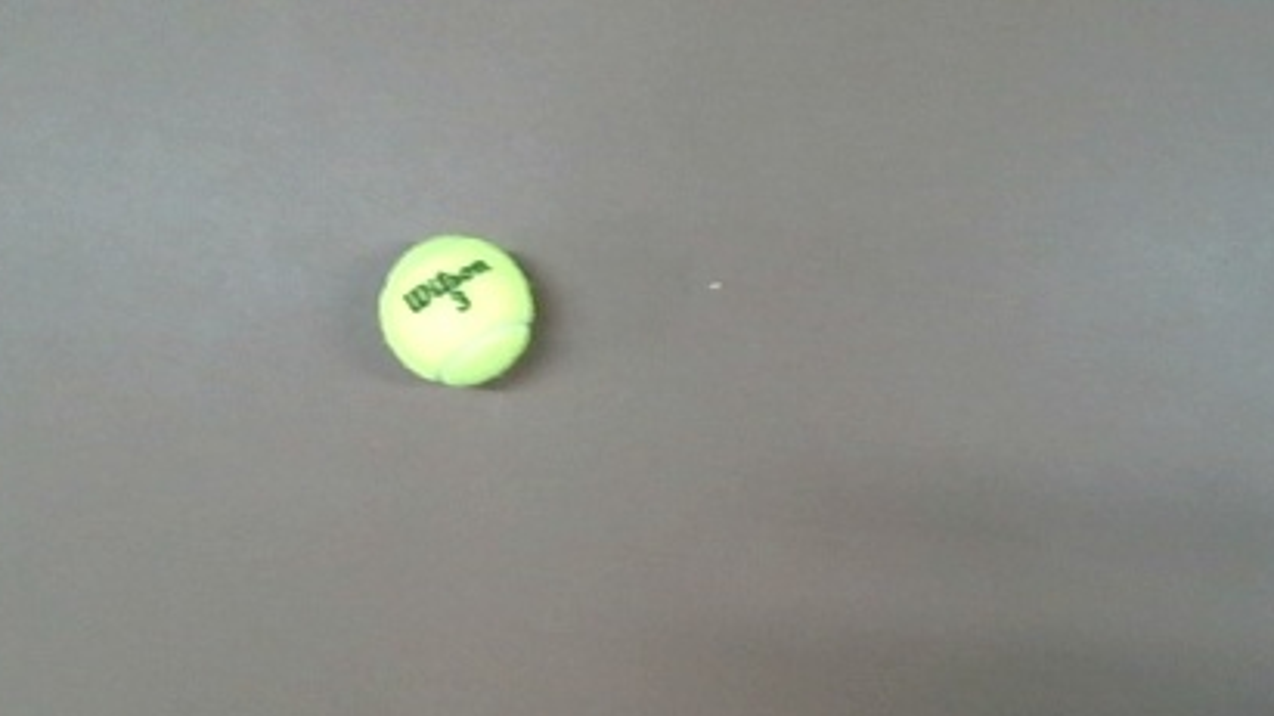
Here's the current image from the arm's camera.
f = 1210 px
the yellow-green tennis ball measured width = 0.067 m.
sensor-to-yellow-green tennis ball distance = 0.527 m.
